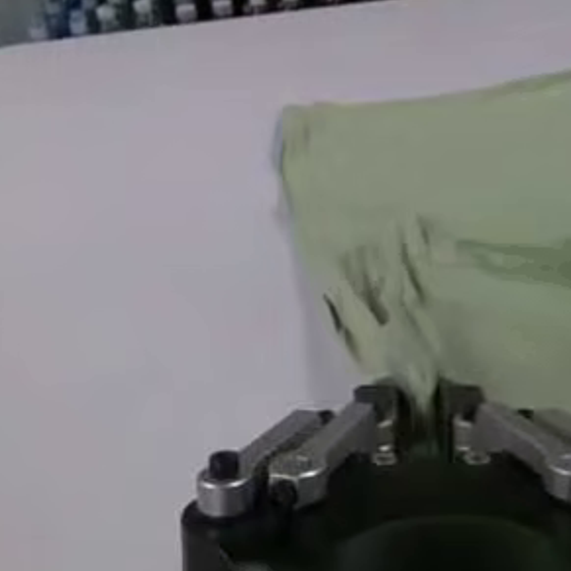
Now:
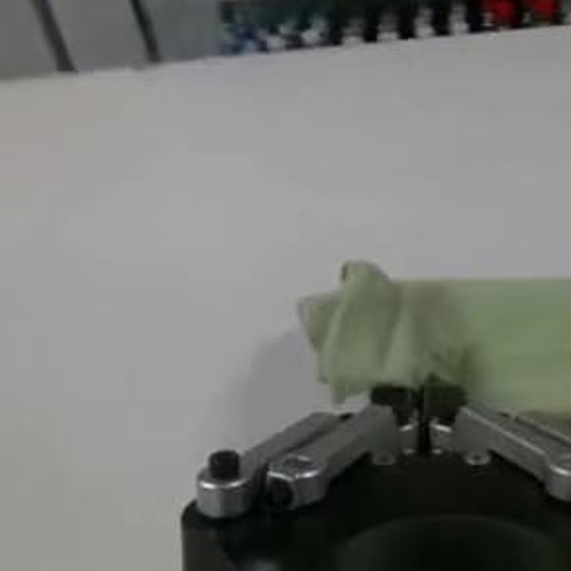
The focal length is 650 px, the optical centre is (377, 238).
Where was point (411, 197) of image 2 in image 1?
[269, 158]
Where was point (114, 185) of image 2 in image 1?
out of view
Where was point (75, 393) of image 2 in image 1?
[9, 344]
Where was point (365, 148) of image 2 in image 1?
[224, 119]
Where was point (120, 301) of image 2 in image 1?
[28, 268]
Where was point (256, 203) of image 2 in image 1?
[134, 174]
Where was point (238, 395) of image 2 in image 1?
[153, 325]
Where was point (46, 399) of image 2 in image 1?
out of view
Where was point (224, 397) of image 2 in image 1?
[142, 328]
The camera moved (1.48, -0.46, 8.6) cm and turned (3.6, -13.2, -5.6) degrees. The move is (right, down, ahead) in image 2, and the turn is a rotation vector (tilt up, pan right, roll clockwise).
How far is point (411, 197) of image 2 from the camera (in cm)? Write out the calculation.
In image 1: (269, 158)
Lens distortion: small
Corrected for the turn = (269, 158) rotated by (-3.6, 13.2, 5.6) degrees = (426, 197)
Shift in x = 426 − 411 = 15 px
Pixels from centre = 426 − 377 = 49 px
Depth = (focal length × move right − pixels from centre × move ahead) ÷ shift = (650 × 1.48 − 49 × 8.6) ÷ 15 = (962 − 421.4) ÷ 15 = 540.6 ÷ 15 = 36.0 cm
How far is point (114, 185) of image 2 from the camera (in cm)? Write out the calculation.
In image 1: out of view, so can't triangulate
Estimated depth ≈ 42.5 cm
